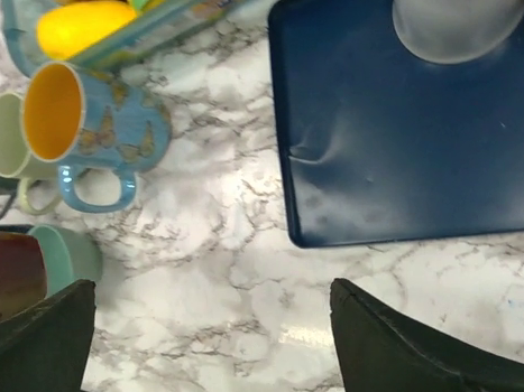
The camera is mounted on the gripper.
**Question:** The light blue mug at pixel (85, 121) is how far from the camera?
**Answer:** 35.2cm

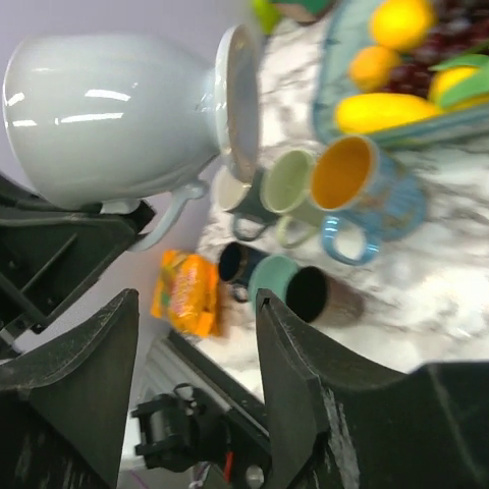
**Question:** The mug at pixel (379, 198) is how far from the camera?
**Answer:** 39.6cm

